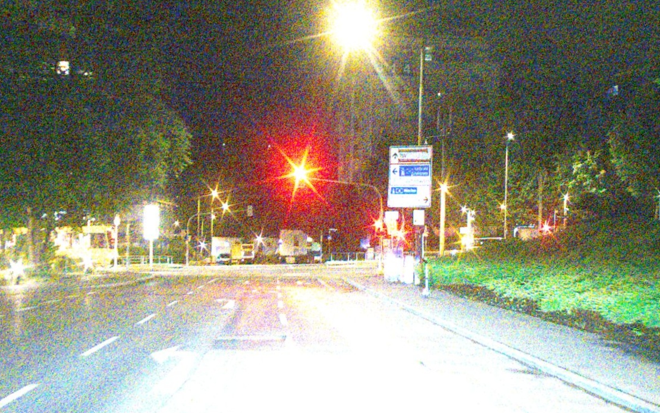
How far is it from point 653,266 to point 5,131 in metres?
23.5

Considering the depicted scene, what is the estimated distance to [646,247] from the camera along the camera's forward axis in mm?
23738

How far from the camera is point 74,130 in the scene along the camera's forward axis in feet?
117

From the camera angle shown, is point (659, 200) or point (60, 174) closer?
point (60, 174)

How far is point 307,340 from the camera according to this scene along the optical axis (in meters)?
16.2

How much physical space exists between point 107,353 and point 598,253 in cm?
1544

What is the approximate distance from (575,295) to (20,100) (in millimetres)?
22692

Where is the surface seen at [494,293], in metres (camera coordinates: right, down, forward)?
(5.00, 2.50, 28.91)

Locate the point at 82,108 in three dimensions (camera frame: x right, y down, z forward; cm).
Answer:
(-938, -355, 3702)

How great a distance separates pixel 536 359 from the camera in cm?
1427

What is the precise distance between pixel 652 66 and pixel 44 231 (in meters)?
38.3

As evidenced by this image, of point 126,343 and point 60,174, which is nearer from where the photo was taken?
point 126,343

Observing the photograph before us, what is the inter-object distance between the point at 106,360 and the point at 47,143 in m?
25.4

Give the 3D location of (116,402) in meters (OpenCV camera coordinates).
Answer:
(-2.08, 1.82, 9.36)

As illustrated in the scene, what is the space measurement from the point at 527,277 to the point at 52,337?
1713cm

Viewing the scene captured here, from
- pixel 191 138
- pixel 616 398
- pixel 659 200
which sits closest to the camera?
pixel 616 398

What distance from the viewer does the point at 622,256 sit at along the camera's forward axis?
24.6 metres

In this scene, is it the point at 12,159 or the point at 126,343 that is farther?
the point at 12,159

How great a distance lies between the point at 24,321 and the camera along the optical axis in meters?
19.4

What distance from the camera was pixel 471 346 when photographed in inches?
639

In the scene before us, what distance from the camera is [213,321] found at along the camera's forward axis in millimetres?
19901

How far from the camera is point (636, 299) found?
1813 cm

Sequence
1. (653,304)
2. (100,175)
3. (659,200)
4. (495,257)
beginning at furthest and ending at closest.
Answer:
(659,200)
(100,175)
(495,257)
(653,304)
